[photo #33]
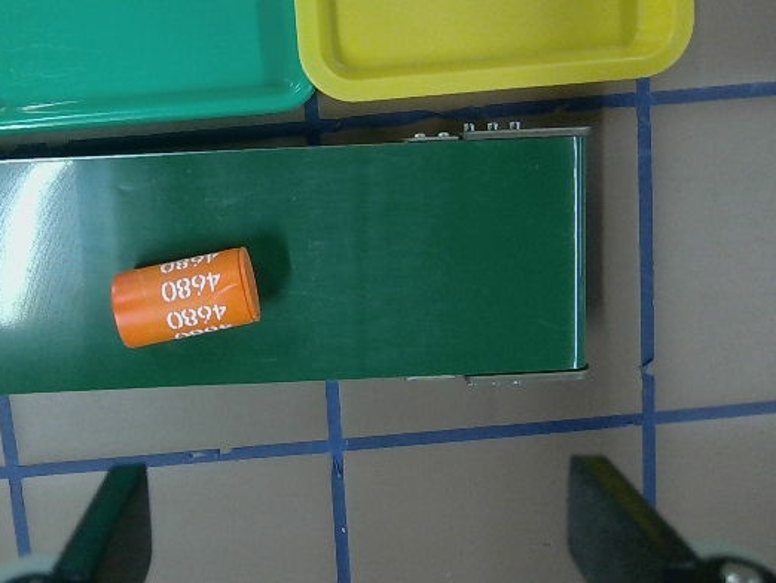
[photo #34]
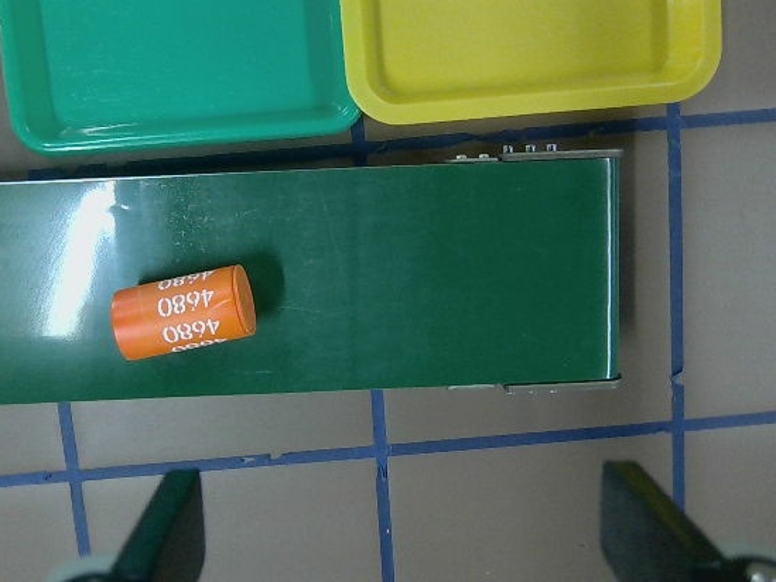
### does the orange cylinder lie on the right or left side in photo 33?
Left.

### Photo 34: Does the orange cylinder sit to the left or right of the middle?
Left.

